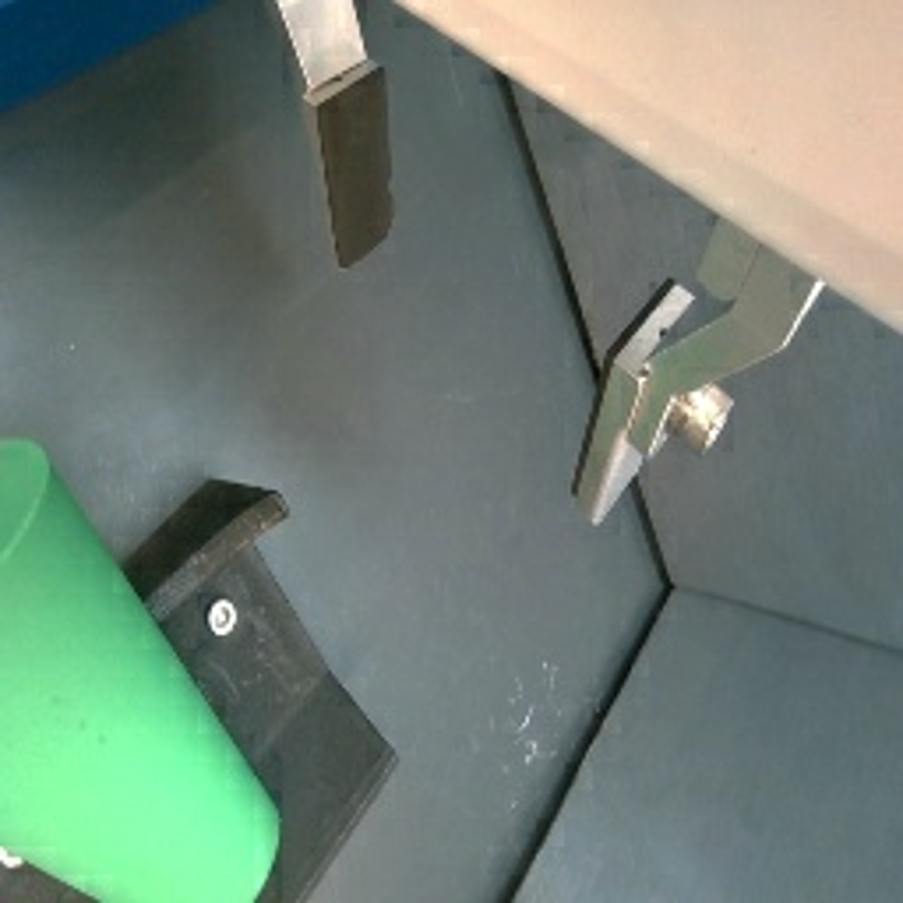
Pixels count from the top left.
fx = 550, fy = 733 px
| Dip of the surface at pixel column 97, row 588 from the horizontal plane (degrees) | 57° |
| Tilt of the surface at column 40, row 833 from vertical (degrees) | 46° |
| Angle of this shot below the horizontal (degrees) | 53° |
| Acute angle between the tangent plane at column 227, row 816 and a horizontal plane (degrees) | 43° |
